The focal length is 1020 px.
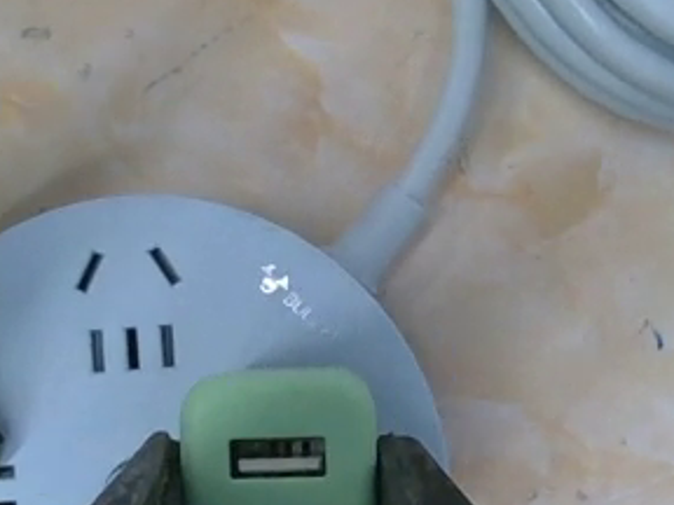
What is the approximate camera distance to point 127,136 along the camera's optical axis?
20.9 cm

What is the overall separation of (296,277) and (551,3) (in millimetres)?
66

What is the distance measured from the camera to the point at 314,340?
17.7 centimetres

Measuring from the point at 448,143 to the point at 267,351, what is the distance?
6.1cm

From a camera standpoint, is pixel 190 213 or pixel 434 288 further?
pixel 434 288

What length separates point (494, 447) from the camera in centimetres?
20.5

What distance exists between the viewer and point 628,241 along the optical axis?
0.207 metres

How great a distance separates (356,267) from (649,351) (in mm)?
62

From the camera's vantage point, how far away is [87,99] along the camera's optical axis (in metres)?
0.210

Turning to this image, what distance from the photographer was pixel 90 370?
7.02 inches

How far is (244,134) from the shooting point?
20.9 cm

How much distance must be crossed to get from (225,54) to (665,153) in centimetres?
9.2

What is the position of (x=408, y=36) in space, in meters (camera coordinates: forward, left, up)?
(0.210, -0.014, 0.044)

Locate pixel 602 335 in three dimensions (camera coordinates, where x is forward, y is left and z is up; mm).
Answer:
(206, -54, -17)

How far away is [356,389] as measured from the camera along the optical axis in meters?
0.132

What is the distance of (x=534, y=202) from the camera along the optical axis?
0.681 feet

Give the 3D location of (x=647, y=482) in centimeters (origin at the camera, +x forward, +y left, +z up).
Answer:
(20.4, -6.3, -4.7)

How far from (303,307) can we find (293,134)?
1.80 inches

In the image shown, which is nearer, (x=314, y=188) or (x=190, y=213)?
(x=190, y=213)
